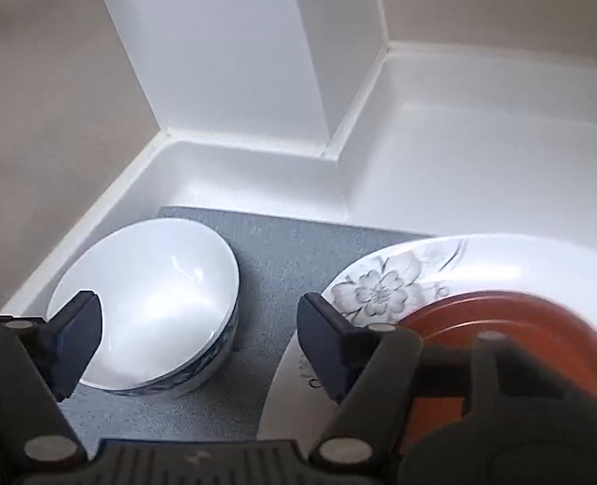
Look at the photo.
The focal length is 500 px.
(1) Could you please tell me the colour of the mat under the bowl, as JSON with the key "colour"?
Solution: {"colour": "grey"}
(2) How far from the camera would you say the spot at pixel (214, 273) is?
Solution: Approximately 295mm
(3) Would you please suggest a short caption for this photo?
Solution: Gripper above a bowl and plate
(4) Work out how far the spot at pixel (514, 284) is from the camera's viewpoint.
Solution: Approximately 270mm
(5) Depth to the spot at pixel (461, 269), please.
Solution: Approximately 284mm
(6) Estimate the camera's range to the flowered plate @ (487, 263).
Solution: Approximately 280mm
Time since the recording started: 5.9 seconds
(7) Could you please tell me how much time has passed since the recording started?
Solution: 5.9 seconds have passed since the recording started.
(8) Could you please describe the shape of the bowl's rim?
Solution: The bowl's rim is round.
